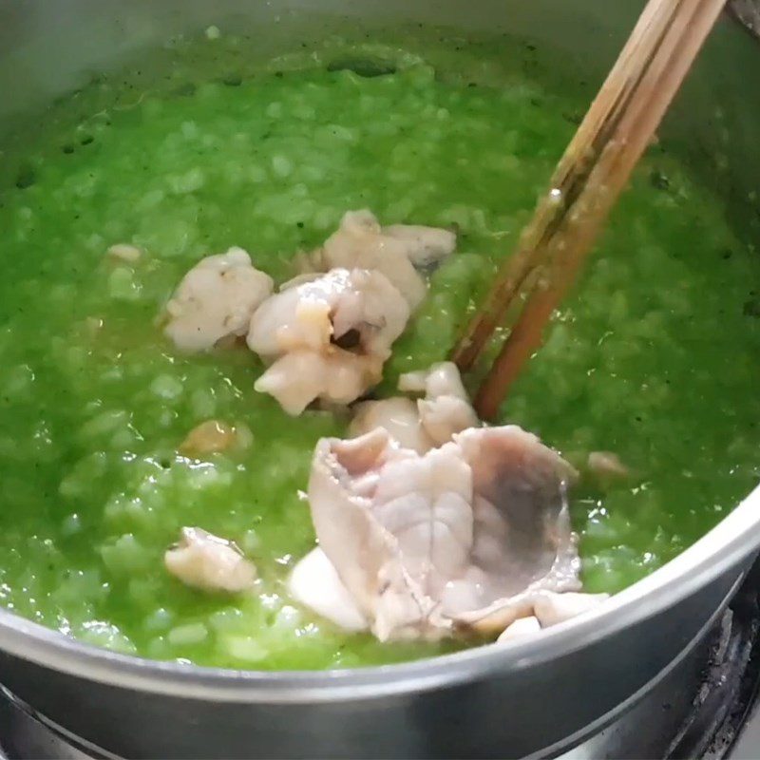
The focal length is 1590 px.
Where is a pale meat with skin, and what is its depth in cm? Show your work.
Location: (446, 528)
Opposite edges: (313, 519), (575, 541)
Size in the image = √((575 − 313)² + (541 − 519)²) = 263 px
True size ≈ 6.5 cm
Depth = focal length × true size / size in the image = 1590 × 6.5 / 263 = 39.3 cm
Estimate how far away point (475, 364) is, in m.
0.441
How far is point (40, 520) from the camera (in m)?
0.415
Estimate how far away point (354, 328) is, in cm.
44.1
